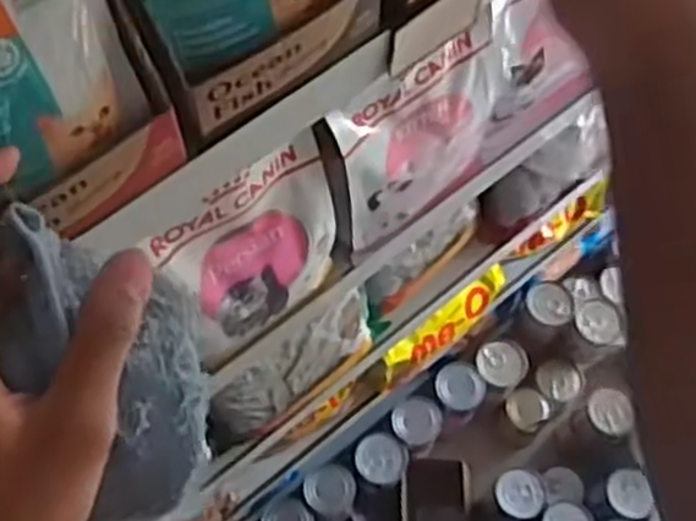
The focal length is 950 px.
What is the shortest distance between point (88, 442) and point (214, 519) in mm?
907

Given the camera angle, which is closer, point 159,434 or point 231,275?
point 159,434

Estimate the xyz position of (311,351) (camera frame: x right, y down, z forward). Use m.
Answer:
(-0.036, 0.088, 0.924)

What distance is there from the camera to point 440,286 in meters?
1.06

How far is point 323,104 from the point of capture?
0.58 metres

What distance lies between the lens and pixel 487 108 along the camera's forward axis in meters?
0.72

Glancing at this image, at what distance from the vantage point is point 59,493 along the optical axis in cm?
31.6

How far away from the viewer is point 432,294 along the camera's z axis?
1.06 metres

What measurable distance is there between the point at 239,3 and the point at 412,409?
111.6 centimetres

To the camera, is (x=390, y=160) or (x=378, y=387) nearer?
(x=390, y=160)

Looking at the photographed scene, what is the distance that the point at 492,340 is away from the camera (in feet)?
5.05

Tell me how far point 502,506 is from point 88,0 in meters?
1.18

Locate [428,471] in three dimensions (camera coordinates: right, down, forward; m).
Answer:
(0.124, 0.325, 1.499)

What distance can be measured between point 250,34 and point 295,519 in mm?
1074

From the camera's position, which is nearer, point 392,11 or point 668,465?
point 668,465

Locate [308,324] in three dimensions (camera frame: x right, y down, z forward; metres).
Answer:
(-0.037, 0.060, 0.904)

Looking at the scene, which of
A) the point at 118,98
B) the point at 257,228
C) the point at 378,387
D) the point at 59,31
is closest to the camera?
the point at 59,31

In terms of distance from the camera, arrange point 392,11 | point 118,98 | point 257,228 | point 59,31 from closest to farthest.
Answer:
point 59,31 < point 118,98 < point 392,11 < point 257,228

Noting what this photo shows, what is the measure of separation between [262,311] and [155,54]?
1.076ft

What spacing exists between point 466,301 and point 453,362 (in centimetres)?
28.9

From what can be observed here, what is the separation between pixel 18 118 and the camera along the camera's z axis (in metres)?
0.33

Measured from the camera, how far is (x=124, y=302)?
33.6 centimetres

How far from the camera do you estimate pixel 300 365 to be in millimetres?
922
